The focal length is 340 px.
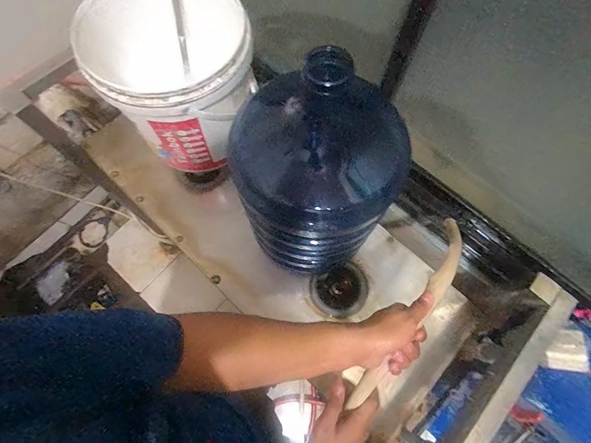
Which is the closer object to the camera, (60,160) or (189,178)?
(189,178)

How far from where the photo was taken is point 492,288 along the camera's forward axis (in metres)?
0.721

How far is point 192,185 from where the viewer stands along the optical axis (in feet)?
2.707

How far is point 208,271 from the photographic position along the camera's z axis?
0.749 metres

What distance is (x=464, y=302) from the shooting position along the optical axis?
761 millimetres

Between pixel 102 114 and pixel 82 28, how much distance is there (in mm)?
645

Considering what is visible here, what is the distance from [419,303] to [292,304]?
325 millimetres

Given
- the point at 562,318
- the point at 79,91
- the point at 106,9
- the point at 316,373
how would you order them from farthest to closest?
the point at 79,91
the point at 106,9
the point at 562,318
the point at 316,373

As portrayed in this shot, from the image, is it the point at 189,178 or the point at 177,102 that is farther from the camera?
the point at 189,178

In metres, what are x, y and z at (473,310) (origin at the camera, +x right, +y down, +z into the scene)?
(0.394, 0.197, 0.743)

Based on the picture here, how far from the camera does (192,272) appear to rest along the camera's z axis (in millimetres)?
1434

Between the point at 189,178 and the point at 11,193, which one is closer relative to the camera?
the point at 189,178

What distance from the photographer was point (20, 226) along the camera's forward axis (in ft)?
4.004

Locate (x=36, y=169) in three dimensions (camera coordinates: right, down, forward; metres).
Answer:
(-0.845, -0.168, 1.099)

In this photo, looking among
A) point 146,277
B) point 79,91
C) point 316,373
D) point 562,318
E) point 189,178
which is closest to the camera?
point 316,373

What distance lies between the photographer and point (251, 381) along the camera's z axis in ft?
1.289

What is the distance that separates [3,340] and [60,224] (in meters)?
0.702

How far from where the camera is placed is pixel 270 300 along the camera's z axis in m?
0.726

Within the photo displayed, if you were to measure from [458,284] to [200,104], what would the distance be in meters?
0.676

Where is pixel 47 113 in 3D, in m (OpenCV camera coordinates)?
(-0.739, -0.323, 1.000)

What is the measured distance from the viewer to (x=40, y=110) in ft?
3.203

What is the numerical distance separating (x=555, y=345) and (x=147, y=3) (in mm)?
961

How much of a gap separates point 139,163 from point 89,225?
2.716 feet
